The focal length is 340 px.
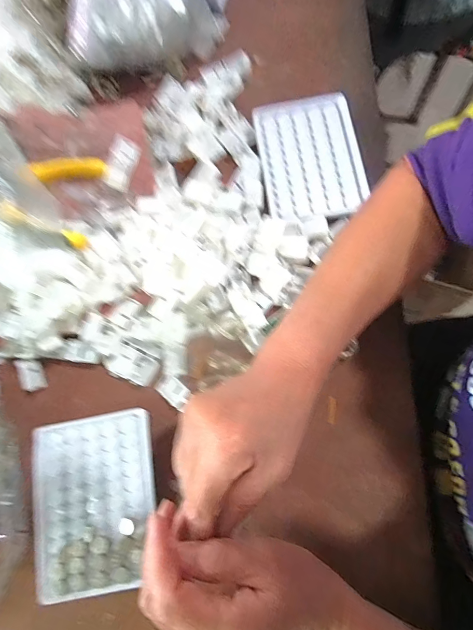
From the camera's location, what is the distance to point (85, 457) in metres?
0.281

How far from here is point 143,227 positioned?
0.308m

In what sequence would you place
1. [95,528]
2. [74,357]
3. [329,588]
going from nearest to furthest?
1. [329,588]
2. [95,528]
3. [74,357]

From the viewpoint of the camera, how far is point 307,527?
0.265 metres

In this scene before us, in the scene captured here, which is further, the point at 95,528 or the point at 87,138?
the point at 87,138

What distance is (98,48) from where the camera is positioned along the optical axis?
39.4 cm

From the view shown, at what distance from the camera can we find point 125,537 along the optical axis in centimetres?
25.7

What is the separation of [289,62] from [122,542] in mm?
525

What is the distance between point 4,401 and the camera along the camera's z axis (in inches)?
12.41

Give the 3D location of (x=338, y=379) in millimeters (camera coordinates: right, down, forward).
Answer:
(88, 57, 293)

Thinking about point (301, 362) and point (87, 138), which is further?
point (87, 138)

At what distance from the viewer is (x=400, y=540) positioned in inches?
10.02

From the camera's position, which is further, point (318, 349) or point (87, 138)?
point (87, 138)

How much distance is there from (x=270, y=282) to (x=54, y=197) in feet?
0.698

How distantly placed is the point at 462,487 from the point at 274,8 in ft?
1.843

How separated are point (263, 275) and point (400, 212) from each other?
0.395ft

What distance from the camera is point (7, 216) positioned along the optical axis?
280mm

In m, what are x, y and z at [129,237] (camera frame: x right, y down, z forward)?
(-0.095, -0.069, 0.307)

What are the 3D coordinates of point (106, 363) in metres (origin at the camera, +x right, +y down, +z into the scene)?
(-0.121, 0.046, 0.313)

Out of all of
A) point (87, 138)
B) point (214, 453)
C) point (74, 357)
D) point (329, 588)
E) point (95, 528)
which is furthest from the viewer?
point (87, 138)

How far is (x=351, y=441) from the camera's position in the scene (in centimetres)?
27.9

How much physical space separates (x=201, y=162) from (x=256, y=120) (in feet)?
0.274

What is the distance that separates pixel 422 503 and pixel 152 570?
0.218m
